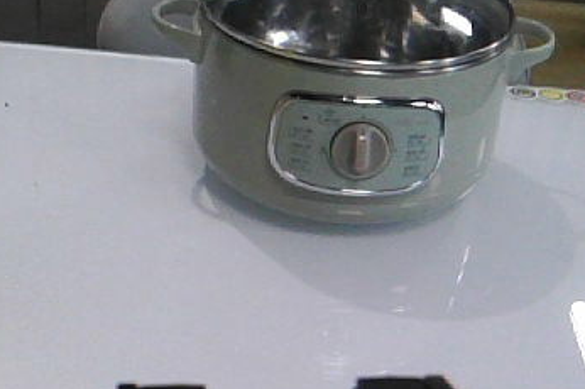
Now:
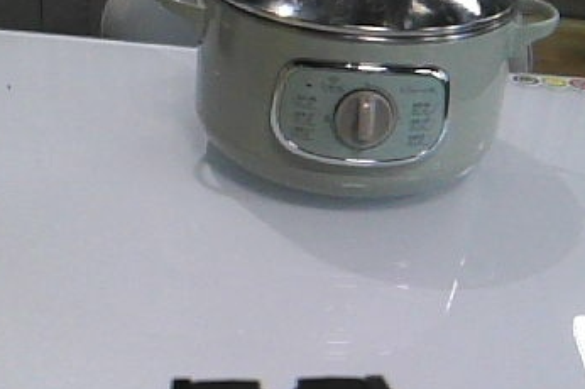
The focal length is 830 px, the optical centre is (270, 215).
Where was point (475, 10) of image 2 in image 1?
[472, 35]
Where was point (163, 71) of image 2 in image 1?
[161, 87]
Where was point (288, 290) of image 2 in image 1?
[284, 321]
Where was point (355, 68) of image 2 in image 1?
[351, 101]
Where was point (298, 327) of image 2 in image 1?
[294, 361]
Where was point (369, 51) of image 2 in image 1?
[365, 85]
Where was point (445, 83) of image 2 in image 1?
[440, 114]
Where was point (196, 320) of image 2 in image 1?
[194, 355]
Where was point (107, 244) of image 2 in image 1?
[105, 274]
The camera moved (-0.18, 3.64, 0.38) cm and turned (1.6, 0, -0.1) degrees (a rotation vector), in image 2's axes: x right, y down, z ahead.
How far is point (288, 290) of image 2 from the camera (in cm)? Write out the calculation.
Same point in image 1: (284, 321)
Lens distortion: small
Corrected for the turn = (284, 321) rotated by (-1.6, 0, 0.1) degrees = (284, 345)
Disparity in y = 345 − 290 = 55 px
Pixels from centre = 345 − 215 = 130 px
Depth = (focal length × move down − pixels from centre × move ahead) ÷ disparity = (830 × 3.64 − 130 × 0.38) ÷ 55 = (3021.2 − 49.4) ÷ 55 = 2971.8 ÷ 55 = 54.0 cm
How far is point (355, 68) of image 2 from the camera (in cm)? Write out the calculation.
Same point in image 1: (351, 101)
Lens distortion: small
Corrected for the turn = (351, 101) rotated by (-1.6, 0, 0.1) degrees = (351, 125)
Disparity in y = 125 − 68 = 57 px
Pixels from centre = 125 − 215 = -90 px
Depth = (focal length × move down − pixels from centre × move ahead) ÷ disparity = (830 × 3.64 − (-90) × 0.38) ÷ 57 = (3021.2 − (-34.2)) ÷ 57 = 3055.4 ÷ 57 = 53.6 cm
